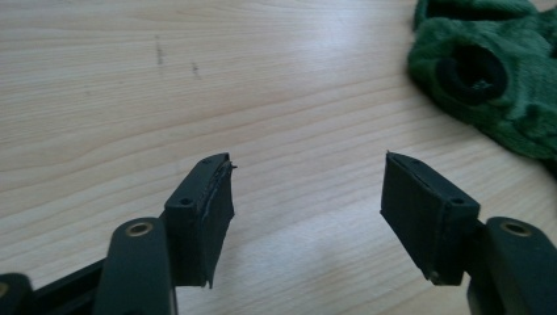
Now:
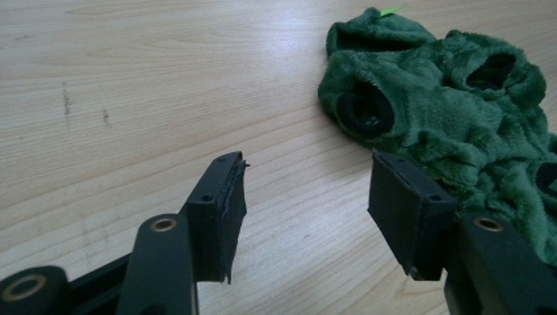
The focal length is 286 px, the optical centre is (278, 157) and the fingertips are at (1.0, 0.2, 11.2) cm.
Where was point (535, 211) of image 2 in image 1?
out of view
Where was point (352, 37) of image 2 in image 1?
[444, 7]
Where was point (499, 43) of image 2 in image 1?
out of view
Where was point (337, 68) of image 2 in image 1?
[430, 35]
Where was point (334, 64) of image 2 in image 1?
[426, 32]
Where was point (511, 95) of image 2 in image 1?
out of view
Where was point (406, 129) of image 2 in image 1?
[514, 99]
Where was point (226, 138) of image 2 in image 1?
[312, 98]
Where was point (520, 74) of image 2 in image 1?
out of view
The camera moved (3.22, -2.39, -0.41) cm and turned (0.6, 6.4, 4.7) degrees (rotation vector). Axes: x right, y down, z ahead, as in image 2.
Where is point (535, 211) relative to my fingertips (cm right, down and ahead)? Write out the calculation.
Match in image 1: out of view, so can't triangulate
Depth by eye ≈ 15.8 cm
Right of the camera = (x − centre x) × depth / focal length = (535 − 278) × 15.8 / 286 = 14.2 cm
Down from the camera = (y − centre y) × depth / focal length = (211 − 157) × 15.8 / 286 = 3.0 cm
Offset = (right, down, depth) − fingertips = (14.2, 3.0, 15.8) − (1.0, 0.2, 11.2) = (13.2, 2.8, 4.6) cm
Between the fingers? no
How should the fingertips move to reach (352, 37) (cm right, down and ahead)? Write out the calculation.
Match in image 1: (444, 7)
Lens distortion: small
Corrected for the turn = (444, 7) rotated by (-0.6, -6.4, -4.7) degrees = (391, 8)
Shift in x = 391 − 352 = 39 px
Pixels from centre = 391 − 278 = 113 px
Depth = (focal length × move right − pixels from centre × move ahead) / shift = (286 × 3.22 − 113 × (-0.41)) / 39 = (920.92 − (-46.33)) / 39 = 967.25 / 39 = 24.8 cm
Right of the camera = (x − centre x) × depth / focal length = (352 − 278) × 24.8 / 286 = 6.4 cm
Down from the camera = (y − centre y) × depth / focal length = (37 − 157) × 24.8 / 286 = -10.4 cm
Offset = (right, down, depth) − fingertips = (6.4, -10.4, 24.8) − (1.0, 0.2, 11.2) = (5.4, -10.6, 13.6) cm
Between the fingers? no
